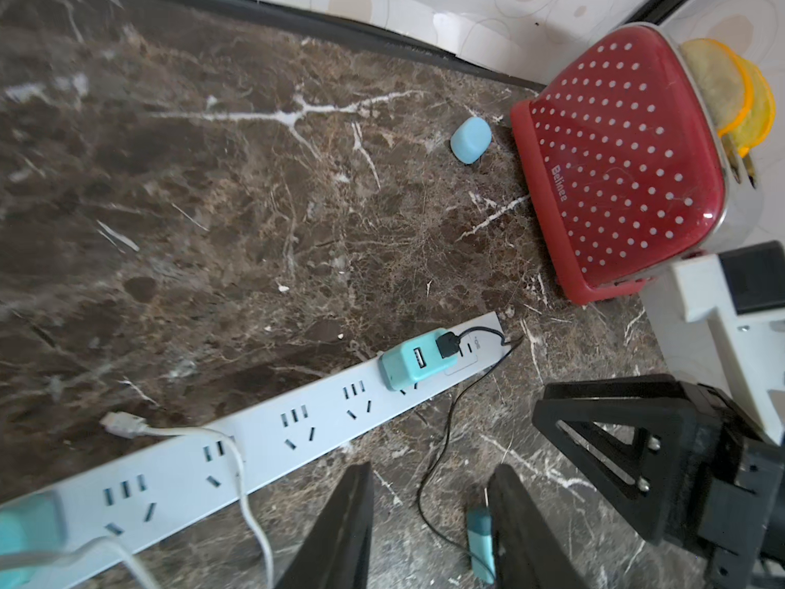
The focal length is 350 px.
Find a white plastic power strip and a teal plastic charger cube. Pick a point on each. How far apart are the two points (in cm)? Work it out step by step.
White plastic power strip: at (159, 489), depth ≈ 17.8 cm
Teal plastic charger cube: at (471, 137), depth ≈ 40.6 cm
Difference across the image ≈ 32.3 cm
Depth difference = 40.6 − 17.8 = 22.8 cm
Total distance = √(difference across the image² + depth difference²) = √(32.3² + 22.8²) = 39.5 cm
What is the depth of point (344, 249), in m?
0.308
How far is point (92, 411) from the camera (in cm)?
19.5
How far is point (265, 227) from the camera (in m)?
0.276
